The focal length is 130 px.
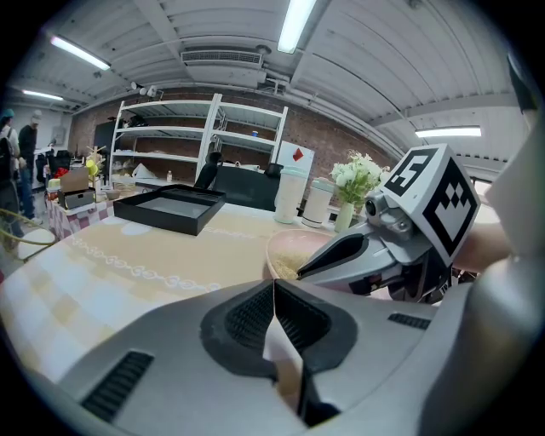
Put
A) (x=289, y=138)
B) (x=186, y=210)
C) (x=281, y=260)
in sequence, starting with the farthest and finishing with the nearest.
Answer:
(x=289, y=138)
(x=186, y=210)
(x=281, y=260)

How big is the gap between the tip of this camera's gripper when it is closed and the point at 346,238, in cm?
9.3

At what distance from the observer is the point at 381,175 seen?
326 mm

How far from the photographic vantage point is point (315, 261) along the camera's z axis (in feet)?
0.487

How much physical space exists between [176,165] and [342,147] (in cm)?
329.1

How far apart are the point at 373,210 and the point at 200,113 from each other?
2687mm

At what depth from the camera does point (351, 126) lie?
6.875 feet

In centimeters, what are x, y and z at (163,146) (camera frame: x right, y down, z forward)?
(-206.2, -132.5, 180.7)

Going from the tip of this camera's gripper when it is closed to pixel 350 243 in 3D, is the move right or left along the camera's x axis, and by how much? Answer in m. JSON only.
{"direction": "right", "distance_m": 0.087}

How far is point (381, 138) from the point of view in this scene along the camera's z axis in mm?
2085

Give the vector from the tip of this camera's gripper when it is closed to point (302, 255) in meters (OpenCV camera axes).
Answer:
(0.051, 0.023, 0.134)

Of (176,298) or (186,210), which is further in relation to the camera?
(186,210)

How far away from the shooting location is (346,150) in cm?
238.6

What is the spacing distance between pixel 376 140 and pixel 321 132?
56.06 inches

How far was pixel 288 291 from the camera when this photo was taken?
3.47 inches

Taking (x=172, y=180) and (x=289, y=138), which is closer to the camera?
(x=172, y=180)

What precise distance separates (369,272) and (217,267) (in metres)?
0.179

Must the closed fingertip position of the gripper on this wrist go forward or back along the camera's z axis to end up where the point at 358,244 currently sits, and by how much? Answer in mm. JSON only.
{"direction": "forward", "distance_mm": 25}

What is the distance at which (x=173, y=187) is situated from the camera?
430 mm

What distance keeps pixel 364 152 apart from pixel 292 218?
3253 mm

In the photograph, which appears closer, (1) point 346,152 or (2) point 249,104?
(2) point 249,104

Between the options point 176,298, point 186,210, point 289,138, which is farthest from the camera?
point 289,138

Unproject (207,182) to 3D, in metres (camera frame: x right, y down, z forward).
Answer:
(-0.648, -0.343, 1.178)

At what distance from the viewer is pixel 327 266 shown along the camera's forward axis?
0.402 feet

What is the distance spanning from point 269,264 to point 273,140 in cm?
242.9

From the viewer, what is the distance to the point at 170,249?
0.171 m

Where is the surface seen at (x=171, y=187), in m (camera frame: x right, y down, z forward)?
(-0.394, -0.115, 0.421)
